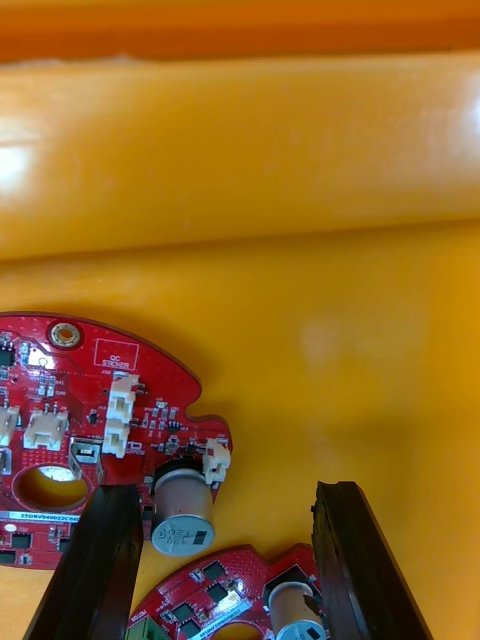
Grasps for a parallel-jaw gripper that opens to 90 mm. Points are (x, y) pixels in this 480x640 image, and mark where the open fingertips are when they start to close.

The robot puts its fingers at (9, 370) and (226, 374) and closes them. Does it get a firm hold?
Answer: No

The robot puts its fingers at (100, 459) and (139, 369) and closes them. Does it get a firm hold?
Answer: No

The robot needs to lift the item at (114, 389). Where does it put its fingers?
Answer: [[58, 413], [176, 419]]

